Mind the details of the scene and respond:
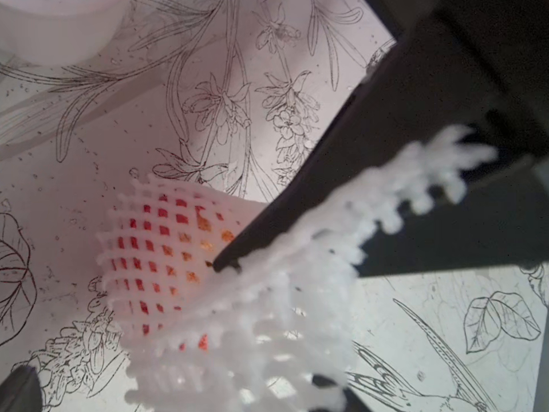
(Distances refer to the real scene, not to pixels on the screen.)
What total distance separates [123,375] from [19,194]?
0.103 m

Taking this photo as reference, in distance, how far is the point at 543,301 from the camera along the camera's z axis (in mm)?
332

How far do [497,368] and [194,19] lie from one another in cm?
29.1

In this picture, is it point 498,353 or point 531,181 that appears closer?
point 531,181

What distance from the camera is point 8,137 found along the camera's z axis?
0.592 ft

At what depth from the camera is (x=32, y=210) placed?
0.180 m

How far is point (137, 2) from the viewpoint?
0.236 metres

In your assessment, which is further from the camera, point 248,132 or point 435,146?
point 248,132

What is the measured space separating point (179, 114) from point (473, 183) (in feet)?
0.590

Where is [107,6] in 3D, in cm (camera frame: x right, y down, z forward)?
(-7.5, -8.6, 15.7)

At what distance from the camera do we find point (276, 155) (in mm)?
258

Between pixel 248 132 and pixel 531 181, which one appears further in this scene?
pixel 248 132

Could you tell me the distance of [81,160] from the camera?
19.7cm

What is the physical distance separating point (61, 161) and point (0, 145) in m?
0.033

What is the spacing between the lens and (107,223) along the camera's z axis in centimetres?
19.7

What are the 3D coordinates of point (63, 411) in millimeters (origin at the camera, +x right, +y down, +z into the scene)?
(-99, 91, 171)

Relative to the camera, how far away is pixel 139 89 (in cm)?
22.3

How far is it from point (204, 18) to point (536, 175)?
22.7cm

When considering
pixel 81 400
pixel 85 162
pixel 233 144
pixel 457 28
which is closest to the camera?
pixel 457 28

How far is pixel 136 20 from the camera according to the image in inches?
9.14

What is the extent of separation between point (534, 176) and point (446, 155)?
0.048ft

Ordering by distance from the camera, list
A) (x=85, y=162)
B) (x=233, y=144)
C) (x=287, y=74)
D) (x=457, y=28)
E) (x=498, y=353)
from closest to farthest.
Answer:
(x=457, y=28) → (x=85, y=162) → (x=233, y=144) → (x=287, y=74) → (x=498, y=353)

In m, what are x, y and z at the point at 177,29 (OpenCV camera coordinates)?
(-0.066, -0.112, 0.245)
